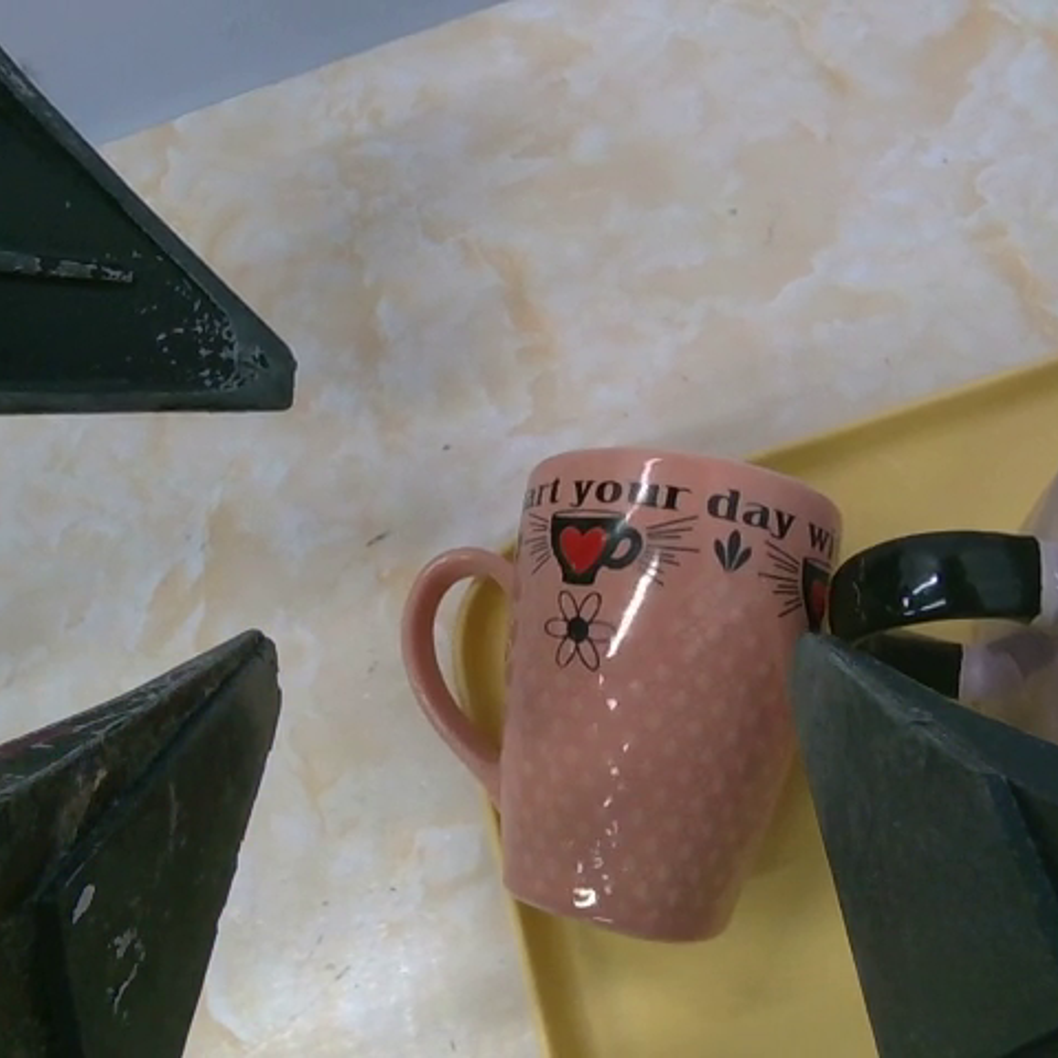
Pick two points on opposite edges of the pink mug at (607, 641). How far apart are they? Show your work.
Actual size ≈ 8.5 cm
Edge pixels: (548, 909), (649, 451)
Size in the image = √((649 − 548)² + (909 − 451)²) = 469 px
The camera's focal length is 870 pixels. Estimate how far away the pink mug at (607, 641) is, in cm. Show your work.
Depth = focal length × actual size ÷ size in the image = 870 × 8.5 ÷ 469 = 15.8 cm
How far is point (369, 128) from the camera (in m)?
0.32
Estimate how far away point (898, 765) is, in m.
0.11
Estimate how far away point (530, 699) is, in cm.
16.4
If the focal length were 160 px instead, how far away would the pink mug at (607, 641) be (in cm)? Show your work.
Depth = focal length × actual size ÷ size in the image = 160 × 8.5 ÷ 469 = 2.9 cm
